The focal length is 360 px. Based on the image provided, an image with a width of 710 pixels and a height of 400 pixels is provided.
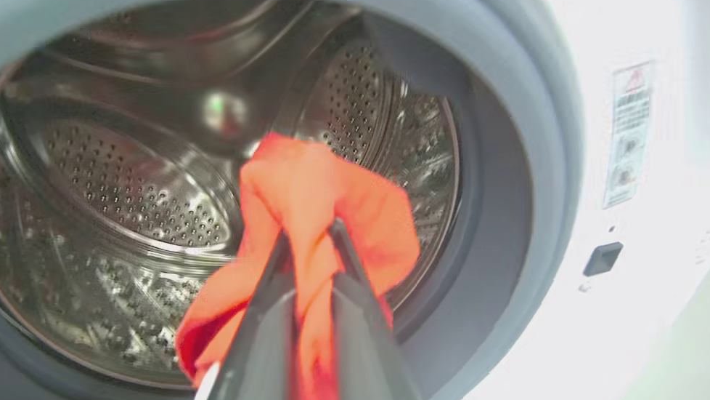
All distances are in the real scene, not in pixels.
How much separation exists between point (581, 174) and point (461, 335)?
0.151m

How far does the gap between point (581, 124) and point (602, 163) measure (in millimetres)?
32

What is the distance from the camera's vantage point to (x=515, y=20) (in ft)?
0.426

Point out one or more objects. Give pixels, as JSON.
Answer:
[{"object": "plain red garment", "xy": [303, 180]}, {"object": "drum", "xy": [134, 194]}]

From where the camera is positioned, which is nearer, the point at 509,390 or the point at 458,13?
the point at 458,13

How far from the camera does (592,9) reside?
0.138 metres

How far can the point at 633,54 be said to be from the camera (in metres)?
0.155

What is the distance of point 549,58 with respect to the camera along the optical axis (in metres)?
0.142

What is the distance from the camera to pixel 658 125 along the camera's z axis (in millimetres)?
180

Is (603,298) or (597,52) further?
(603,298)

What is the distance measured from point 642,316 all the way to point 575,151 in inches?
6.48

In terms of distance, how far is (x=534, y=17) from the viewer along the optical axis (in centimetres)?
13.3

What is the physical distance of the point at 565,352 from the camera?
26.6 cm

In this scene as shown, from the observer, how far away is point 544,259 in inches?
8.64

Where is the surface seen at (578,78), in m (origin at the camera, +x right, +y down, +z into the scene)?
(0.092, -0.050, 0.154)

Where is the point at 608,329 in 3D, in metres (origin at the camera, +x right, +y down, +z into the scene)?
(0.179, 0.092, 0.263)

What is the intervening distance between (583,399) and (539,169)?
213mm

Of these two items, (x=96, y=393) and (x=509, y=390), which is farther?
(x=509, y=390)
